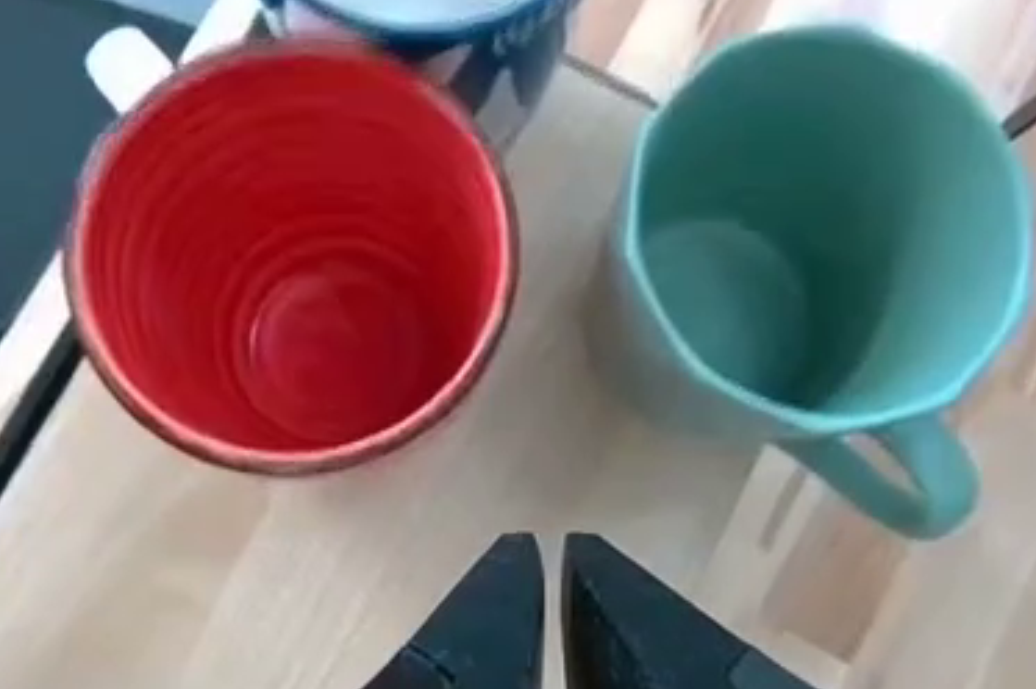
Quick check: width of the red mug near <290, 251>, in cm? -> 8.5 cm
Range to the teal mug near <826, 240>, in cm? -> 25.4 cm
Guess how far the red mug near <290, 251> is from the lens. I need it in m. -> 0.236 m
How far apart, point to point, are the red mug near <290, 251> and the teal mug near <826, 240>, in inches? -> 5.9 in
